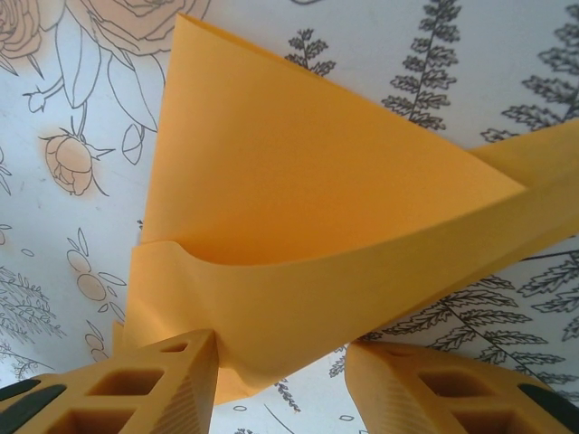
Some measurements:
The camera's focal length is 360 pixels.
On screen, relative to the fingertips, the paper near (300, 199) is higher.
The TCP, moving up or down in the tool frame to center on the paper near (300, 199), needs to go 0.044 metres up.
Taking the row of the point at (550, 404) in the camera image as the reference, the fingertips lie above it.
